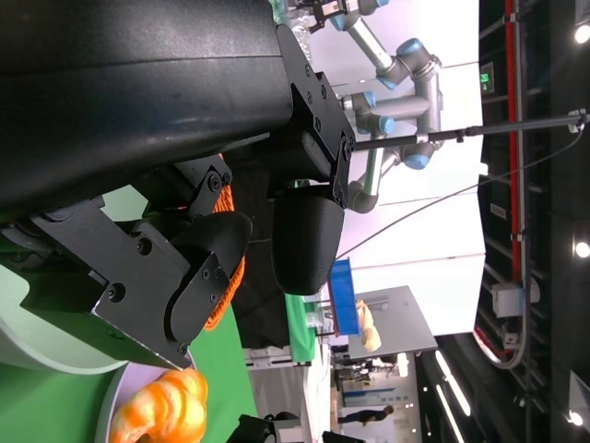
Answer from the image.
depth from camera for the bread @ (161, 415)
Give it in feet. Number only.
1.2
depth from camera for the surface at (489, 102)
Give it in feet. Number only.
14.1
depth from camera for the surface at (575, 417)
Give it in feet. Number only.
12.1
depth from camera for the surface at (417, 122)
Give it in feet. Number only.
6.0
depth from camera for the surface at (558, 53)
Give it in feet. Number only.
10.4
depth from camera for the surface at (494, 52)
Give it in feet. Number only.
13.4
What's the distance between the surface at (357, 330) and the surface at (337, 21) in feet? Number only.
4.0
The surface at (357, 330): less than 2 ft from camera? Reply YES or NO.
NO
